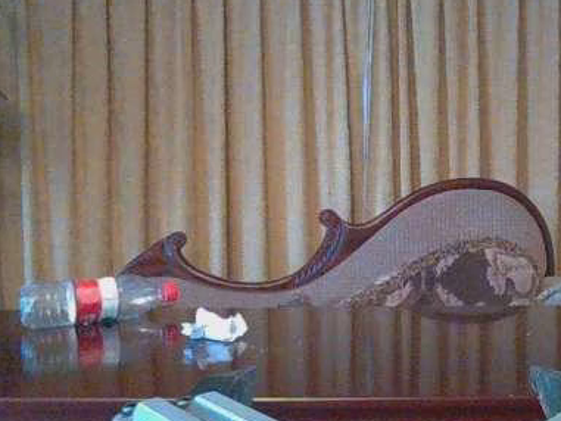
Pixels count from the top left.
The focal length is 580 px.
| width of the bottle @ (87,301) | 6 cm. |
| the bottle @ (87,301) real-world length | 21 cm. |
